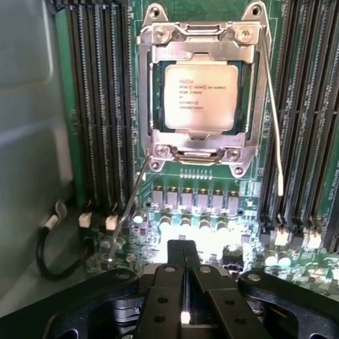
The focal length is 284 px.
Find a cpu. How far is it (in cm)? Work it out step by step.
Position in the image: (203, 98)
Edge pixels: (163, 98), (237, 98)
Span in pixels = 237 - 163 = 74 px
Physical span ≈ 4.4 cm
Distance from the camera = focal length · physical span / span in pixels = 284 · 4.4 / 74 = 16.9 cm
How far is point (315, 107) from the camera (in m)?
0.165
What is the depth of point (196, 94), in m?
0.170
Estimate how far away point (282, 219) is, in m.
0.191
